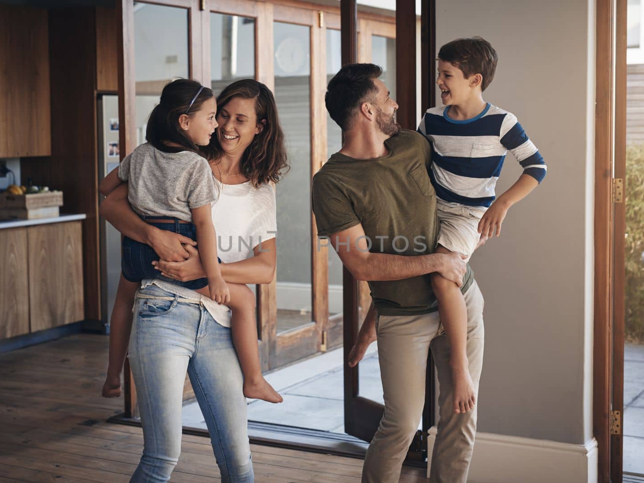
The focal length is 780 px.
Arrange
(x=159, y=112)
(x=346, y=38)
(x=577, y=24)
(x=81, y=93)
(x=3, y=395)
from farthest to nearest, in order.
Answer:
1. (x=81, y=93)
2. (x=3, y=395)
3. (x=346, y=38)
4. (x=577, y=24)
5. (x=159, y=112)

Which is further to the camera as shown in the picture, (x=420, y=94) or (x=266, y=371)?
(x=266, y=371)

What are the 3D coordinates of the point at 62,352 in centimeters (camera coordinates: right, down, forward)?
(-187, 80, 560)

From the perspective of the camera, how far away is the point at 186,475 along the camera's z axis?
3.29m

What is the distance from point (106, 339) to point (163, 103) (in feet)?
13.8

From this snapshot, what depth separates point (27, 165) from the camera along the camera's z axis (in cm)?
631

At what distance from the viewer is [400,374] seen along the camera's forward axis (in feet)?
7.30

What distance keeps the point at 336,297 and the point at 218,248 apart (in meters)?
3.13

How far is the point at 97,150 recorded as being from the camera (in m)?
6.05

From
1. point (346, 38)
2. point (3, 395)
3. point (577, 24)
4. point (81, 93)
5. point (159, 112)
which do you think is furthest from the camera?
point (81, 93)

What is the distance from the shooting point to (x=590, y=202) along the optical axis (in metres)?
2.97

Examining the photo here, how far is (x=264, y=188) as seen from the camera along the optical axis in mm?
2269

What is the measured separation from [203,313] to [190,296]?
59mm

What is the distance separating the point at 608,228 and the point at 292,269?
2.62 meters

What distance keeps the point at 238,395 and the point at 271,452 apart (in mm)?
1582

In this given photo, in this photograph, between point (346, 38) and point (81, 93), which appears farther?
point (81, 93)

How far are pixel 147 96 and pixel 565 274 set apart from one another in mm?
3448

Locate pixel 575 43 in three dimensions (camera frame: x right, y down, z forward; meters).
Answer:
(0.94, -0.74, 2.89)

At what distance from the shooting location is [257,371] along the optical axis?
229cm

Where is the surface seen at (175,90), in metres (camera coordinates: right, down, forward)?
(-0.40, -0.41, 2.12)

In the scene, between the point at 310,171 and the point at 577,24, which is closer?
the point at 577,24

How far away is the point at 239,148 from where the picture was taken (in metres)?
2.26

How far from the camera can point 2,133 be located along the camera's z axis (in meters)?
5.81
